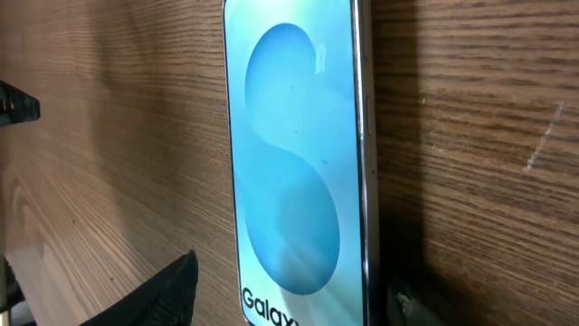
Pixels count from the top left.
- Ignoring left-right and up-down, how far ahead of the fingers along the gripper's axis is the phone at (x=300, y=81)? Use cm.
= 1.9
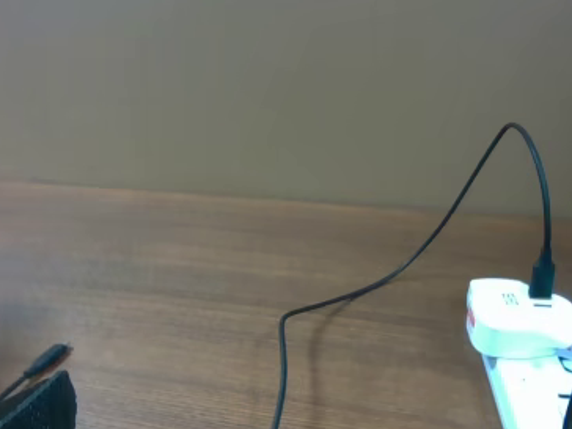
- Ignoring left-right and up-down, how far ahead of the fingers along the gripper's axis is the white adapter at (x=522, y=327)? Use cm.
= 20.0
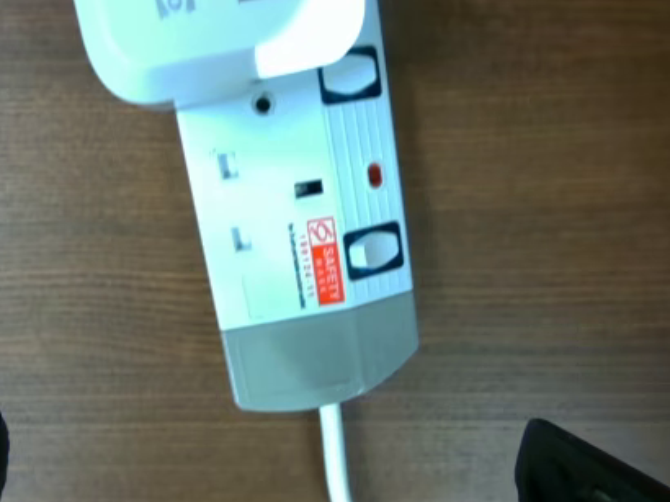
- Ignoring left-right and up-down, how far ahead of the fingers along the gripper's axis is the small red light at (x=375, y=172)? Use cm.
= 8.9
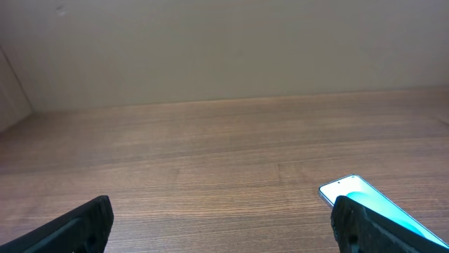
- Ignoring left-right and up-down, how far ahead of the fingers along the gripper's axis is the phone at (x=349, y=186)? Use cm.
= 17.3
